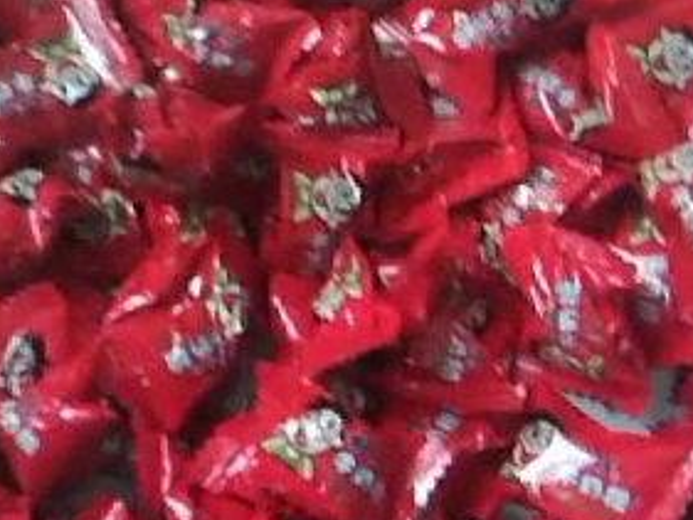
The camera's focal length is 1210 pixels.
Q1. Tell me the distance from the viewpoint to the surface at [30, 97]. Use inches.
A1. 9.3

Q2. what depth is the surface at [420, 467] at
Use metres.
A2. 0.230

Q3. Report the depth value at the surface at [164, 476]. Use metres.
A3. 0.220

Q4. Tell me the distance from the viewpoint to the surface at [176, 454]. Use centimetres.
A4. 22.3

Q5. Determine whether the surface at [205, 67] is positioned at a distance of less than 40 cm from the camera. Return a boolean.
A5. true

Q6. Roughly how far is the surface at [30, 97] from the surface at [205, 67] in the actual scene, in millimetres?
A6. 34

